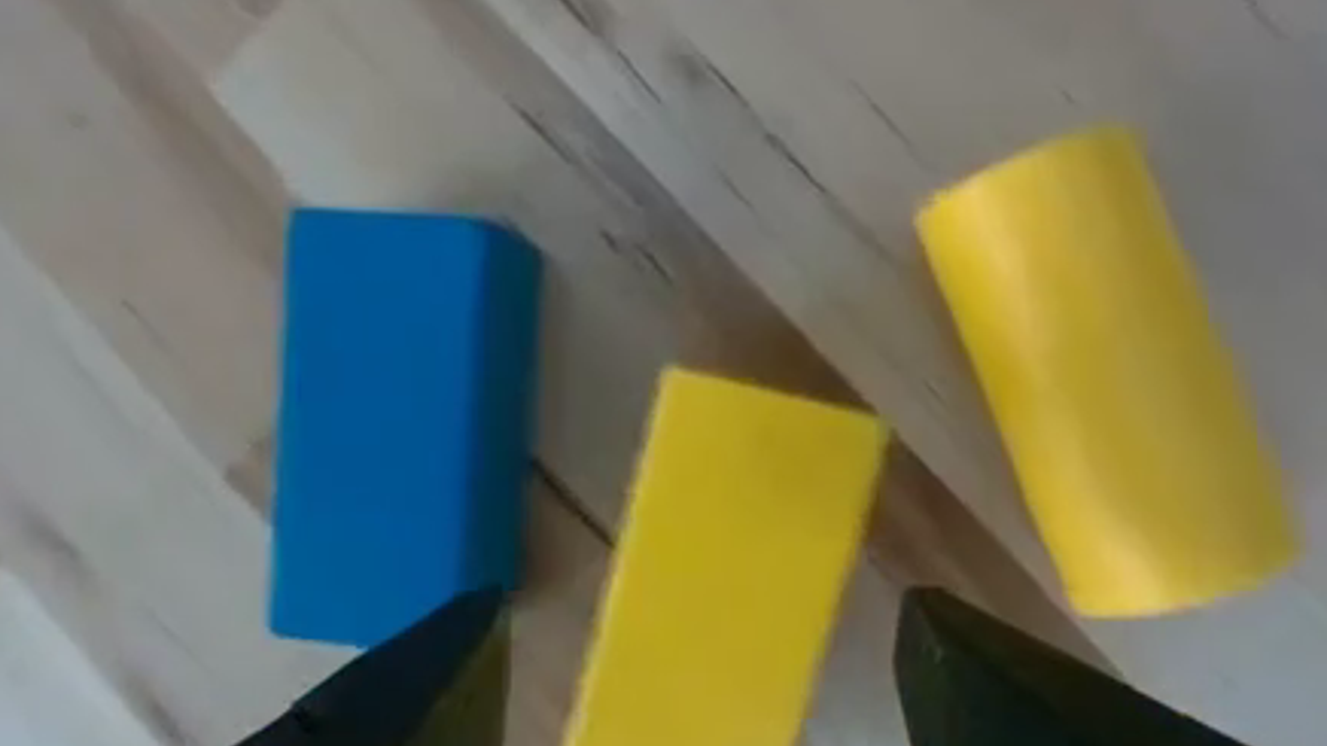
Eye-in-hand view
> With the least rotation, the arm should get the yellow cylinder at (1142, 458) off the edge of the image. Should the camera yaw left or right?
left
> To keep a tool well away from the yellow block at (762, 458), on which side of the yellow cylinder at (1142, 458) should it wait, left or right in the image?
right
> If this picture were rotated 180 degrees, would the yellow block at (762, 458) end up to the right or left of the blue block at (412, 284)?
left
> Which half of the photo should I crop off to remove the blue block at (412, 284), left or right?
left
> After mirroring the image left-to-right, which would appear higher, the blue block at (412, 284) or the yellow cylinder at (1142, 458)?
the blue block
